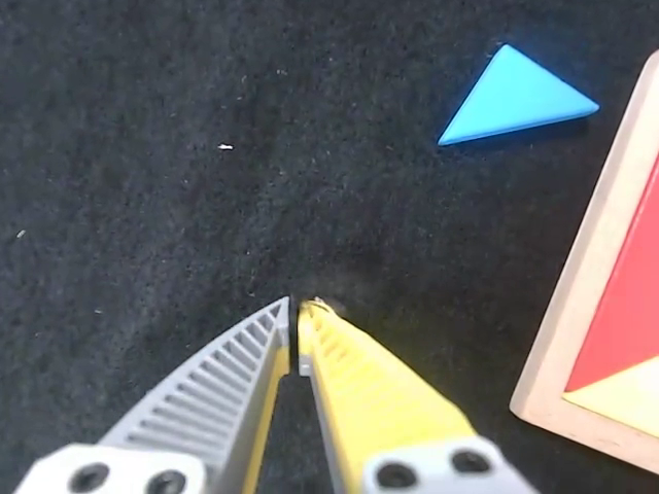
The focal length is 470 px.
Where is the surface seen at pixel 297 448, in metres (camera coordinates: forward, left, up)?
(0.144, 0.006, -0.063)

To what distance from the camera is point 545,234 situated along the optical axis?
14.6cm

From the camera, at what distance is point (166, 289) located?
5.72 inches

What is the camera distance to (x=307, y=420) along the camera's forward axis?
5.65 inches

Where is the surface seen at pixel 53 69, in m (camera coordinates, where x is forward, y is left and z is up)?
(0.148, 0.083, 0.054)

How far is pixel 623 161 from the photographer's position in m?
0.138

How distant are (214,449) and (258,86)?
10.8cm

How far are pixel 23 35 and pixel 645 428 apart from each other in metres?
0.224

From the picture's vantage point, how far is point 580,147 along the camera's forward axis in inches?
5.75

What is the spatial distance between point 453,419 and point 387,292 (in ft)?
0.201

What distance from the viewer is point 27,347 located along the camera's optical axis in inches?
5.72

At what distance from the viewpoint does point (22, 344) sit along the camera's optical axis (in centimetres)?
14.5

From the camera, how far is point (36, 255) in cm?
14.6

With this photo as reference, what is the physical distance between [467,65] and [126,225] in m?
0.118

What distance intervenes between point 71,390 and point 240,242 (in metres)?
0.069

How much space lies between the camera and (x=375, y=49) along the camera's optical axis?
14.8cm

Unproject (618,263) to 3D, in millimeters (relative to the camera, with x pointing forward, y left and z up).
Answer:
(136, -87, -7)
